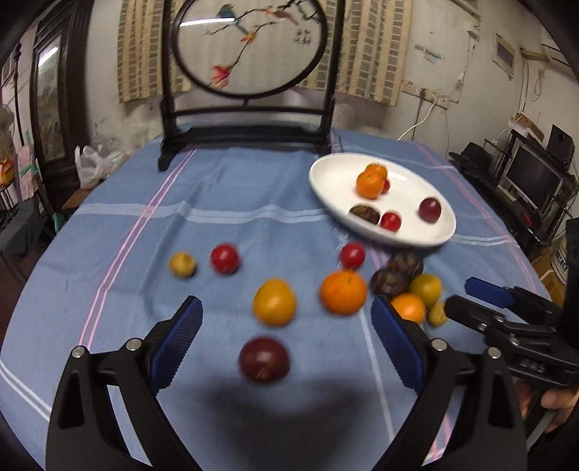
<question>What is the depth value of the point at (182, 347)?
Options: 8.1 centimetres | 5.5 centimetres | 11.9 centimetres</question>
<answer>8.1 centimetres</answer>
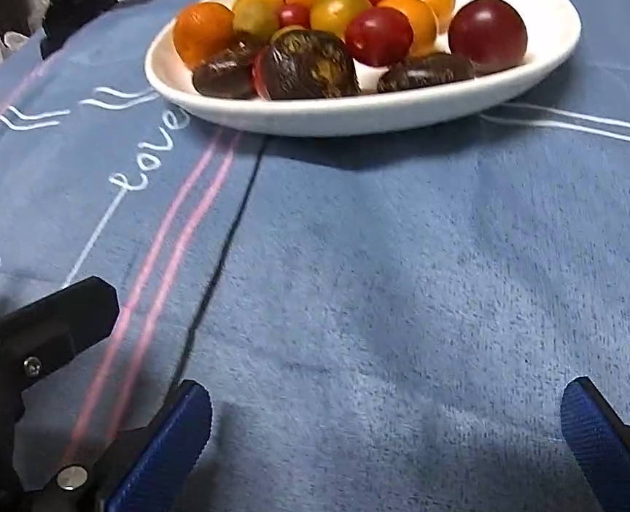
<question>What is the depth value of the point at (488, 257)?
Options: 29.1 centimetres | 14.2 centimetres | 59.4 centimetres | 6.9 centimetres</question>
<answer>14.2 centimetres</answer>
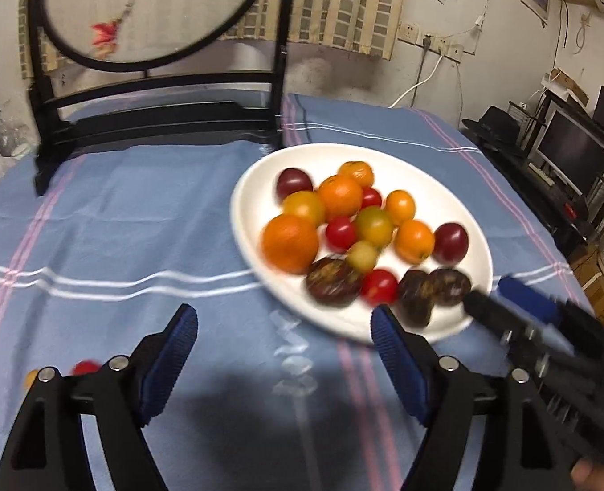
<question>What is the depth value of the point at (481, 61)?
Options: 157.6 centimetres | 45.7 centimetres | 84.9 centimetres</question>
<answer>84.9 centimetres</answer>
